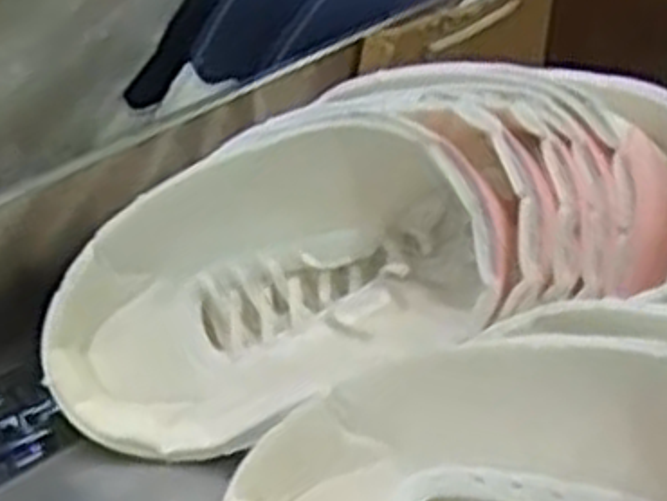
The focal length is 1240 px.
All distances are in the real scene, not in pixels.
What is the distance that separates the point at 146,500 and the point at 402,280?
178 mm

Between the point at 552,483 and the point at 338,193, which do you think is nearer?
the point at 552,483

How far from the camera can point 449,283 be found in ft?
2.13

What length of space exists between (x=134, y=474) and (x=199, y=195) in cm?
14.1

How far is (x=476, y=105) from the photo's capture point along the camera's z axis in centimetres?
62.6

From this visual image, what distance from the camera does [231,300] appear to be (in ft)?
2.15

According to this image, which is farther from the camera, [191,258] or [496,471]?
[191,258]

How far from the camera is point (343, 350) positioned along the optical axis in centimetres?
62.2

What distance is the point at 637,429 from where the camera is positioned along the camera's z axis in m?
0.51

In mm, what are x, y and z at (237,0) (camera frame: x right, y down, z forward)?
(-59, -153, 766)

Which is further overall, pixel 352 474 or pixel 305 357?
pixel 305 357

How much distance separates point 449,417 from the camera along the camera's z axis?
1.750 ft

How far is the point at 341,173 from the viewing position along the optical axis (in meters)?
0.64

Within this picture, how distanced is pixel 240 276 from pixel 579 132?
19.1 cm

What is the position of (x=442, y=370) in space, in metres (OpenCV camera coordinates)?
(0.047, 0.051, 0.529)

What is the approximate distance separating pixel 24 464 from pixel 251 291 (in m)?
0.14

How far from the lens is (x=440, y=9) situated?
2.641 feet

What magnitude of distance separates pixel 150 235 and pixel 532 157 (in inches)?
7.70

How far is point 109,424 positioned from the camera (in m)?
0.61

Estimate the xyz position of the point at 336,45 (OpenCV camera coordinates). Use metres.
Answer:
(0.002, -0.122, 0.746)

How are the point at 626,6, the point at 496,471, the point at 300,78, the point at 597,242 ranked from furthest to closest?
the point at 626,6 → the point at 300,78 → the point at 597,242 → the point at 496,471

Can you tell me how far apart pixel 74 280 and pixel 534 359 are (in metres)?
0.24

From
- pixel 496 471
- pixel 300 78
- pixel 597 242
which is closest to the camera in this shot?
pixel 496 471
